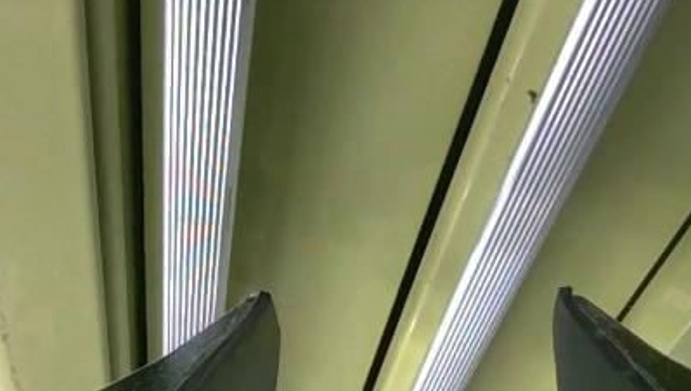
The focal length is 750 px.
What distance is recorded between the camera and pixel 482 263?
0.514 feet

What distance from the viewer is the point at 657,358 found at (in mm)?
103

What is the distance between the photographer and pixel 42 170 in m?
0.130

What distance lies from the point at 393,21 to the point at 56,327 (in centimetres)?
9.3

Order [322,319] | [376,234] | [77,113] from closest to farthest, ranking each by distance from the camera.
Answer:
[77,113], [376,234], [322,319]

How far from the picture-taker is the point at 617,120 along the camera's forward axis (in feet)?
0.487

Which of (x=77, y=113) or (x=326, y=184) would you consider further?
(x=326, y=184)

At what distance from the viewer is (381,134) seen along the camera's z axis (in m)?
0.150

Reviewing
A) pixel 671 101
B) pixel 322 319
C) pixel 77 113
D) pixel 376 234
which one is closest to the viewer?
pixel 77 113

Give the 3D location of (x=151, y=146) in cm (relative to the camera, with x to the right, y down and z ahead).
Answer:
(-3.4, -0.9, 13.9)

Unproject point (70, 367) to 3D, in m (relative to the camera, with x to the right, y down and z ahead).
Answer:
(-0.059, 0.038, 0.168)

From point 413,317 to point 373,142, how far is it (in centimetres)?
5.1

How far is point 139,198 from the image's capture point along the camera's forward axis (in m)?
0.149

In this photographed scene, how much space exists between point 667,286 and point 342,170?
89 mm

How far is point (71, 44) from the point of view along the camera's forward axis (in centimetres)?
11.5

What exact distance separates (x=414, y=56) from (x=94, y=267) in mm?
73

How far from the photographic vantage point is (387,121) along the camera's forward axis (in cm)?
14.8

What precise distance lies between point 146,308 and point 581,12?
0.110 metres

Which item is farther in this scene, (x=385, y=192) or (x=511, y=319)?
(x=511, y=319)

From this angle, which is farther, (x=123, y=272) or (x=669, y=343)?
(x=669, y=343)

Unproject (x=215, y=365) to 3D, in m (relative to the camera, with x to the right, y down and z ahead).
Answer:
(-0.018, 0.024, 0.105)

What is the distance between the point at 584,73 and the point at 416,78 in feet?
0.106

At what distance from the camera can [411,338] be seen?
0.606ft
